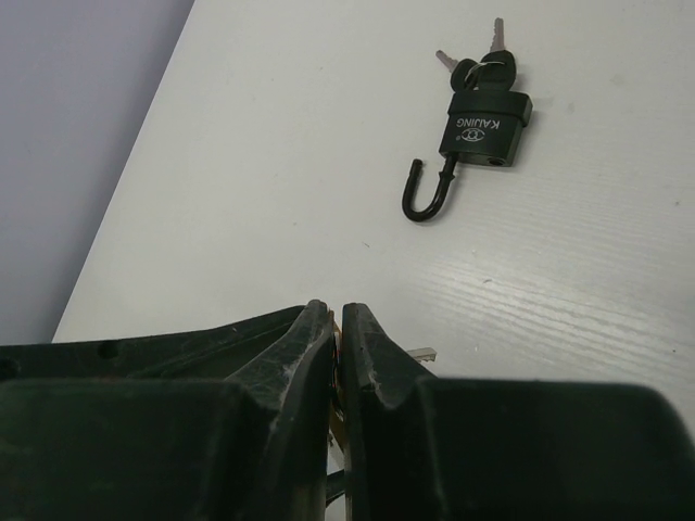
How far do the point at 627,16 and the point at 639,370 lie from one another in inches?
9.23

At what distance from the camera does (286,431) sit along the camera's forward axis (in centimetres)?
4.6

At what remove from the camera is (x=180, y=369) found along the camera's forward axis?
6.46 inches

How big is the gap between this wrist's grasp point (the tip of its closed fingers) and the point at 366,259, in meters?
0.210

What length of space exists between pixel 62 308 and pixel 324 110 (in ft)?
1.841

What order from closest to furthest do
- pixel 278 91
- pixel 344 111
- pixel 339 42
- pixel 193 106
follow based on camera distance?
pixel 344 111 → pixel 339 42 → pixel 278 91 → pixel 193 106

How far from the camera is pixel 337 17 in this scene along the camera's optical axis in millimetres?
467

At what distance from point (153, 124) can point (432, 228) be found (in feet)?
1.735

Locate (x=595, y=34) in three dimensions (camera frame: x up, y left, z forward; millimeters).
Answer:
(157, -176, 296)

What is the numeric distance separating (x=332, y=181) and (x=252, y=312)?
0.150 metres

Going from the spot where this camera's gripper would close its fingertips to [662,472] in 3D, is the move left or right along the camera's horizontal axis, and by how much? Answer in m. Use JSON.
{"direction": "right", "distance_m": 0.025}

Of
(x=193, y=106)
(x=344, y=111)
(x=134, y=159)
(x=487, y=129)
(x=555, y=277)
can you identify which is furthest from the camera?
(x=134, y=159)

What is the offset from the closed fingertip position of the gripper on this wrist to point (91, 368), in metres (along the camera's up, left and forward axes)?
(-0.023, 0.092, 0.008)

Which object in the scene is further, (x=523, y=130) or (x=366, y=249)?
(x=366, y=249)

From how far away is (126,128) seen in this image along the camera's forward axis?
695 mm

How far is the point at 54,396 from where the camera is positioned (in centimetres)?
3.3

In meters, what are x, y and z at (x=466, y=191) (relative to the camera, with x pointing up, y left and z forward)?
(0.050, -0.092, 0.322)

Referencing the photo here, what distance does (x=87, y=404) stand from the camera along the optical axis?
3.2 cm

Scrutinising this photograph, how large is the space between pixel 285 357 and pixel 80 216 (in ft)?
2.362

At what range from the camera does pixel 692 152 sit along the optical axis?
245mm

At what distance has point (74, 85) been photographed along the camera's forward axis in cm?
62.6

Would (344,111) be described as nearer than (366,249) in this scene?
No

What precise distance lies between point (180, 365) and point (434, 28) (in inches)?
14.21

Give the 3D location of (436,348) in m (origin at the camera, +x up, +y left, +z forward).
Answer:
(-0.065, -0.065, 0.303)

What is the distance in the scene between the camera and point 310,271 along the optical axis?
15.40 inches

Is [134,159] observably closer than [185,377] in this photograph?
No

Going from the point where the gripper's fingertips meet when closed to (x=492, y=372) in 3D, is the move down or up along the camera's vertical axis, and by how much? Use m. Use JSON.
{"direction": "down", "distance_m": 0.057}
